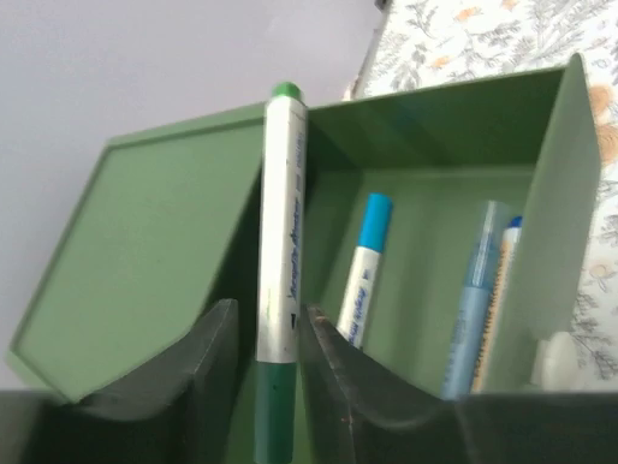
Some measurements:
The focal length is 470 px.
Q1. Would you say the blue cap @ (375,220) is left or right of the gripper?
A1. right

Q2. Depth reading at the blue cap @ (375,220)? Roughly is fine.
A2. 23 cm

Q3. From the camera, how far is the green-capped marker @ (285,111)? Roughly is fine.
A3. 15 cm

